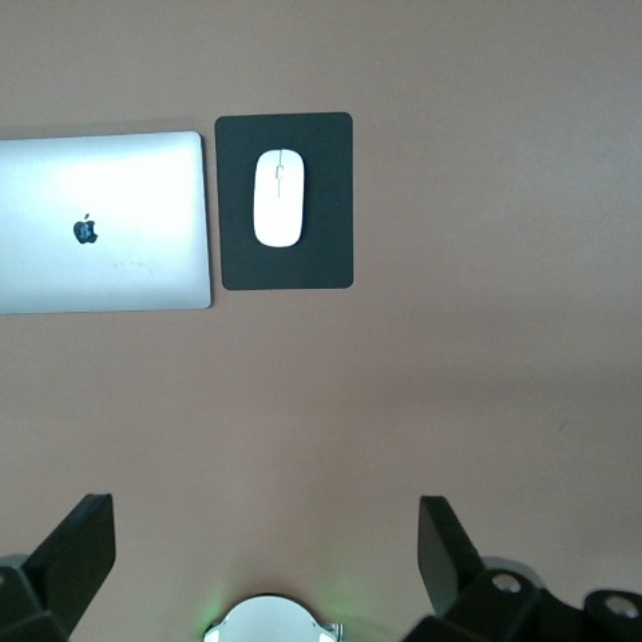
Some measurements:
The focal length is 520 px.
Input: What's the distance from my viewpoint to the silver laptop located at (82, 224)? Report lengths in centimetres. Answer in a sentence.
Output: Along the camera's viewing axis, the silver laptop located at (82, 224) is 63.7 cm out.
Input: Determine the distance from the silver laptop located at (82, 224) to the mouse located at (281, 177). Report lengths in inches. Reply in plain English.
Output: Straight-line distance, the silver laptop located at (82, 224) to the mouse located at (281, 177): 10.0 in.
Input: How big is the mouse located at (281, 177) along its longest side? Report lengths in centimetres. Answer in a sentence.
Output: The longest visible dimension of the mouse located at (281, 177) is 11.3 cm.
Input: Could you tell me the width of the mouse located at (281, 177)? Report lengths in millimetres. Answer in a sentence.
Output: The width of the mouse located at (281, 177) is 56 mm.
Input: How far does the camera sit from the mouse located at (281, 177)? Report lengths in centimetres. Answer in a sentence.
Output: The mouse located at (281, 177) appears at a camera distance of 60.3 cm.
